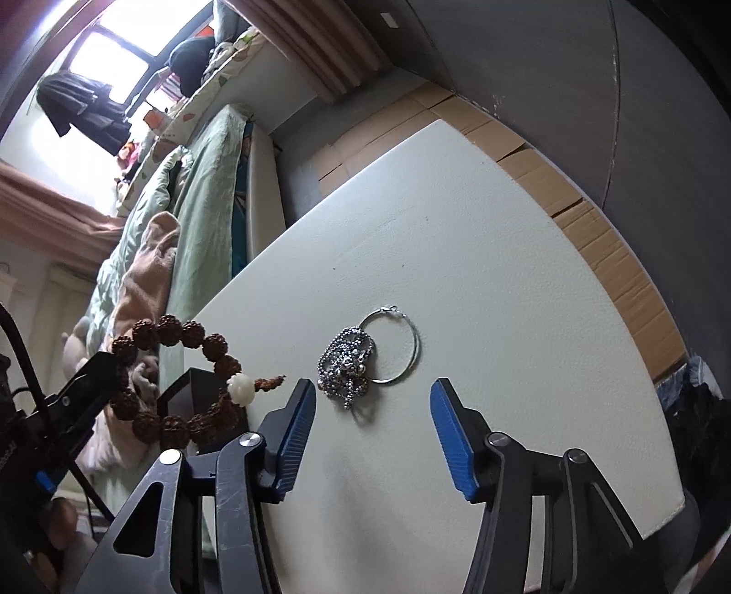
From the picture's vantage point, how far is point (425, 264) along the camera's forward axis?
7.34 inches

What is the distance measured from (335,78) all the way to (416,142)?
137.1 cm

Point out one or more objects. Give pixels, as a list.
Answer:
- thin silver hoop (414, 347)
- silver bead chain (347, 366)

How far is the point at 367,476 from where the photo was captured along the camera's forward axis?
163mm

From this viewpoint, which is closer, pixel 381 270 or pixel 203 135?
pixel 381 270

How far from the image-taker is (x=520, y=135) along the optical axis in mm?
635

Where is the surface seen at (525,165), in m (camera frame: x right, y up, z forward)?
(0.428, 0.410, 0.609)

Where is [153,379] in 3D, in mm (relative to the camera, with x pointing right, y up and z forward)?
(-382, -114, 380)

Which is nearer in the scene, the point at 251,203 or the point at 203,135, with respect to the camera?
the point at 251,203

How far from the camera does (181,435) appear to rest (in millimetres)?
115

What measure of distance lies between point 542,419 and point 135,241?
103.5 centimetres

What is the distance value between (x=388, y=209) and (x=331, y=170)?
0.99m

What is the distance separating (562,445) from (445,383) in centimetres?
7.9

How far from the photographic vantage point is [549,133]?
487 mm

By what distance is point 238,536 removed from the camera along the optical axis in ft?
0.14

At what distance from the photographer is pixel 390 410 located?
170 millimetres

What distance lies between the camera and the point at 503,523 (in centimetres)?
4.5
